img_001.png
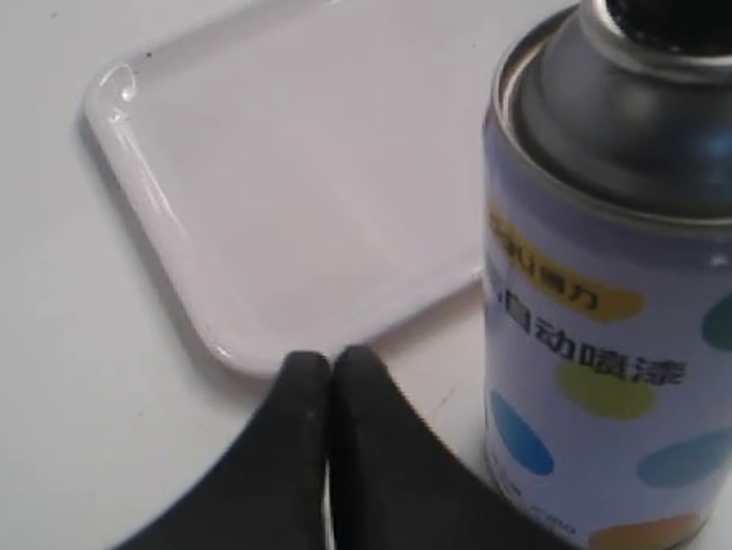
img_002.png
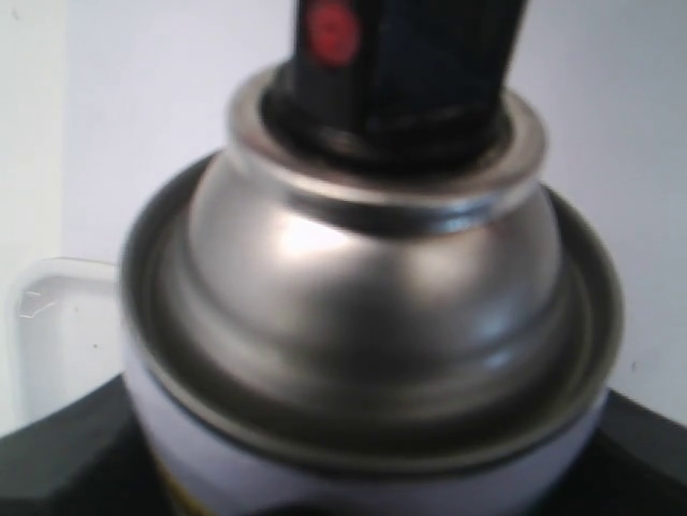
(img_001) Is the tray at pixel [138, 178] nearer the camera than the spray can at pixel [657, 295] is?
No.
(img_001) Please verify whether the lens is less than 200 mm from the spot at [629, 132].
Yes.
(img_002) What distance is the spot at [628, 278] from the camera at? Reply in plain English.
Looks like 162 mm.
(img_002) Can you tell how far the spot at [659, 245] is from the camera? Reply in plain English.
Looks like 158 mm.
